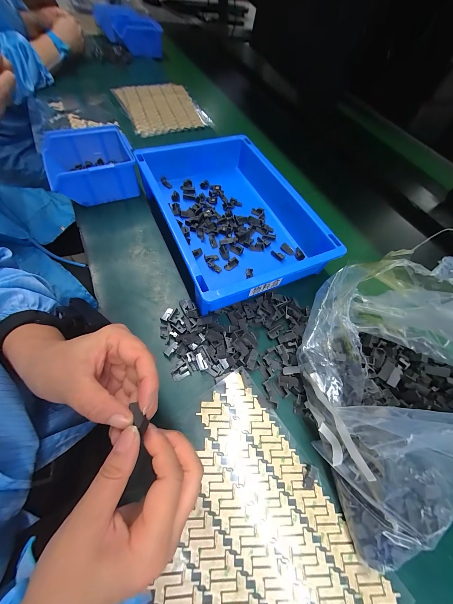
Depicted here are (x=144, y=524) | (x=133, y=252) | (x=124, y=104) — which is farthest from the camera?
(x=124, y=104)

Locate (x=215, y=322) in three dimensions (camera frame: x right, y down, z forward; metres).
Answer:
(-0.014, 0.026, 0.297)

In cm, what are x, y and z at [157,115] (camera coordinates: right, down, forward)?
(-16.6, -44.8, 54.6)

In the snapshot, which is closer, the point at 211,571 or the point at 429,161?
the point at 211,571

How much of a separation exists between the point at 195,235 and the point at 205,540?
0.360 meters

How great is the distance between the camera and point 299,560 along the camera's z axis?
0.205 m

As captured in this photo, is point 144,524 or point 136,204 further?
point 136,204

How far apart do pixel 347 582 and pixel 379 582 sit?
29mm

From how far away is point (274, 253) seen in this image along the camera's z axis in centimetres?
35.4

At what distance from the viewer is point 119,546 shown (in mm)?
126

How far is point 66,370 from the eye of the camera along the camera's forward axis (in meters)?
0.165

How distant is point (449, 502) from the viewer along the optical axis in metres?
0.196

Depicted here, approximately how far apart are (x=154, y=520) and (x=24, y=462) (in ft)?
0.539

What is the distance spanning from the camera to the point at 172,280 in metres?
0.339

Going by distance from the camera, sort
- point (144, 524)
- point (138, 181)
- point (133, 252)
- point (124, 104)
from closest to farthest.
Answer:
point (144, 524), point (133, 252), point (138, 181), point (124, 104)

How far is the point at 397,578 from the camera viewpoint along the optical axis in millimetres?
205

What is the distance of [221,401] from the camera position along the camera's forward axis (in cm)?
25.6

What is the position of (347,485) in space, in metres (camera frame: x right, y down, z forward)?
(0.115, 0.173, 0.215)

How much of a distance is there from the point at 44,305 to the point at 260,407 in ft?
0.889

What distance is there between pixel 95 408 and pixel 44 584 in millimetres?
85

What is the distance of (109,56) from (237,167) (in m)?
0.613

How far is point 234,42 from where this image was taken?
912 mm
